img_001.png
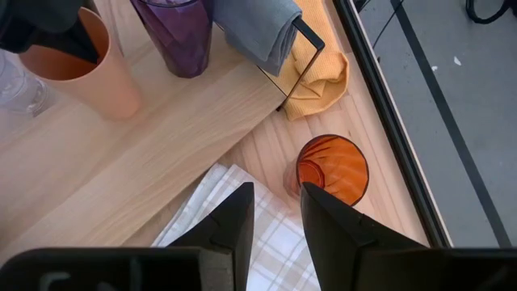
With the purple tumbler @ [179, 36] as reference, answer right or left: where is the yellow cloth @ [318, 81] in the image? right
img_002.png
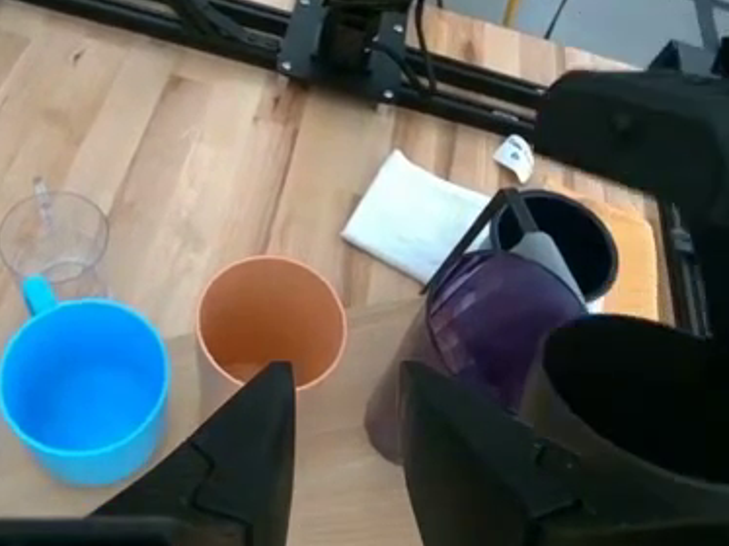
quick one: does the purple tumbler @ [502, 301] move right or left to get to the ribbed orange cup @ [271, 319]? left
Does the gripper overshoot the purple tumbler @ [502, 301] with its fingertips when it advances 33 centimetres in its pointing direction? yep
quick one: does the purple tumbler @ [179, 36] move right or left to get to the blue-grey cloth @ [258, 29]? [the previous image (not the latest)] right
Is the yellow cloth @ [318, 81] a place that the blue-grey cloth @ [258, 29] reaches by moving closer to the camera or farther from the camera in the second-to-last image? farther
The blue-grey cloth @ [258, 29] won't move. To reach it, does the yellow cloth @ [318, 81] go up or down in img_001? up
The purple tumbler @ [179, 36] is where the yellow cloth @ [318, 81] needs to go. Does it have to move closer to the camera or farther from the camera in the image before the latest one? closer
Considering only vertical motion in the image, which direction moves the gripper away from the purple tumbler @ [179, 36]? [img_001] down
